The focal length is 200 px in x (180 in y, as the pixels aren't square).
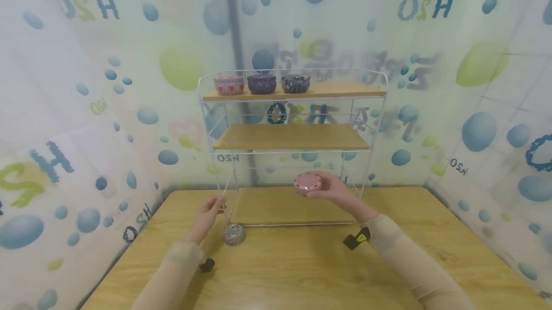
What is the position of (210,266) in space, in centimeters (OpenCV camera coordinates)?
(-17.0, 30.1, 49.5)

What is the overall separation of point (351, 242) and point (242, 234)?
29.6cm

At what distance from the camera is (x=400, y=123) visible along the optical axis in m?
0.679

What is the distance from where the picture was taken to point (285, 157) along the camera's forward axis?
77.8 cm

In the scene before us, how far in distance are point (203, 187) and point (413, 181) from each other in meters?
0.808

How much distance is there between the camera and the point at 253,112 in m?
0.656

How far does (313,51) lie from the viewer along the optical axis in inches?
23.35

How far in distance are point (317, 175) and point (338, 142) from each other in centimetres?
11.7

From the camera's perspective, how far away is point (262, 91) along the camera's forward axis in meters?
0.421

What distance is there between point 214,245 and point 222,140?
333 millimetres

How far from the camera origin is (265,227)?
24.71 inches

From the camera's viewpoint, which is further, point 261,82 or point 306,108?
point 306,108

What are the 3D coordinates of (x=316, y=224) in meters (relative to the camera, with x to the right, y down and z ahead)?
(0.111, 0.237, 0.625)

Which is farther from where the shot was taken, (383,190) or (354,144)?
(383,190)

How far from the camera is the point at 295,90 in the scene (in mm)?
421

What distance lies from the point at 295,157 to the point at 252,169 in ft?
0.561

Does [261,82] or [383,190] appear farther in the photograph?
[383,190]

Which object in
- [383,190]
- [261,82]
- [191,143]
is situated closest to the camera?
[261,82]

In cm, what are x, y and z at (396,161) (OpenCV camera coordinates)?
(42.5, 2.7, 74.7)

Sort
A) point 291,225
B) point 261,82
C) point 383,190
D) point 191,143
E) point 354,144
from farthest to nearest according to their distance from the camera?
point 383,190 → point 191,143 → point 291,225 → point 354,144 → point 261,82

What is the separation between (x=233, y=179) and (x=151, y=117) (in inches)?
13.86

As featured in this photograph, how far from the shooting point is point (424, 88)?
629mm

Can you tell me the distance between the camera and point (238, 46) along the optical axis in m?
0.563
